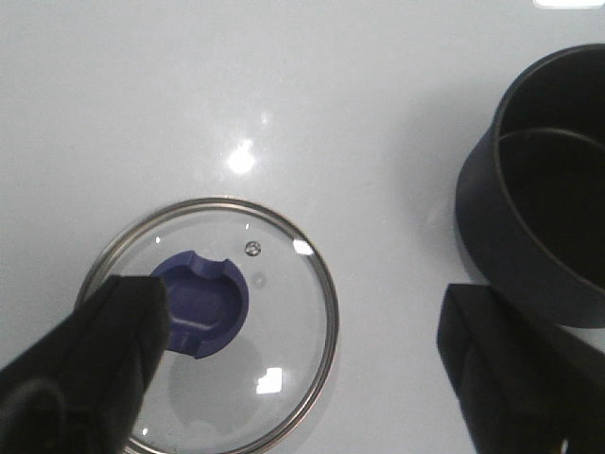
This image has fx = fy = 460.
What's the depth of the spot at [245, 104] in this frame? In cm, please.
Approximately 36.8 cm
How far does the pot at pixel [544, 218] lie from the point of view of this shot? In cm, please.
Approximately 34.4 cm
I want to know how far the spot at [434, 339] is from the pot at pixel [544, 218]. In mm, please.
Approximately 124 mm
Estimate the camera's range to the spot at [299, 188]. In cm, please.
Approximately 34.4 cm
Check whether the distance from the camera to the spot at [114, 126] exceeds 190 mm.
Yes
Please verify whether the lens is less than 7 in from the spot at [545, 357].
Yes
